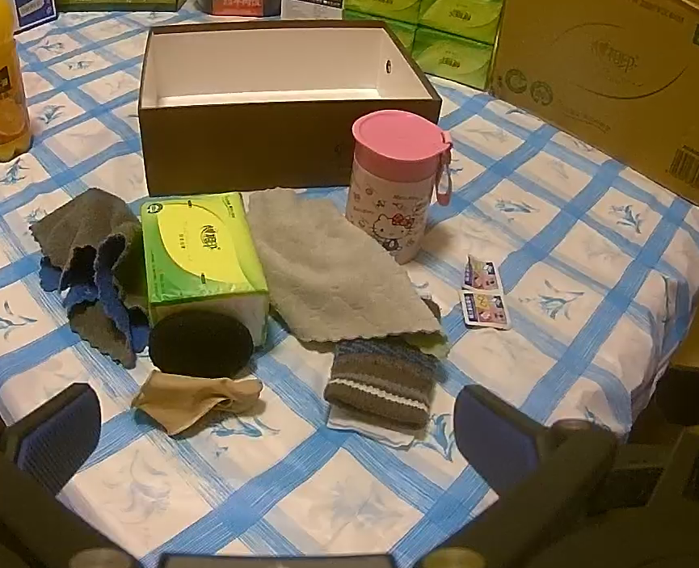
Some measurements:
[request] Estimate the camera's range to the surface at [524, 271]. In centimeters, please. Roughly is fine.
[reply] 65
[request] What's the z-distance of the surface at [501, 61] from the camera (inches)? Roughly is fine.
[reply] 35
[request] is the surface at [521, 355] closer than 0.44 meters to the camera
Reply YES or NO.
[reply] NO.
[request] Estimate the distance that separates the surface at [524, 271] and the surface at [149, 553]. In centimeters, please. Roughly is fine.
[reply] 47
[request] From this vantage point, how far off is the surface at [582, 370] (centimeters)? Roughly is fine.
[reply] 56
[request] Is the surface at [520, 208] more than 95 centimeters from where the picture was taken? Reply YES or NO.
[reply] NO.
